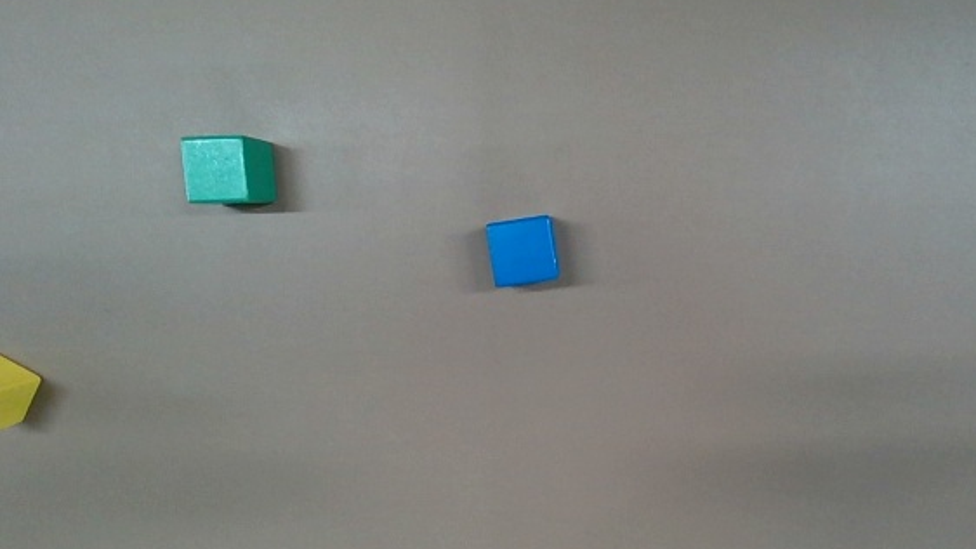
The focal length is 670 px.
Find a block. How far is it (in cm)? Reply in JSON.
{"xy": [230, 169], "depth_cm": 51.2}
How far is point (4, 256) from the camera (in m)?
0.575
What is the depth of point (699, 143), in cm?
54.5
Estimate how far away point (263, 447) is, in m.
0.597
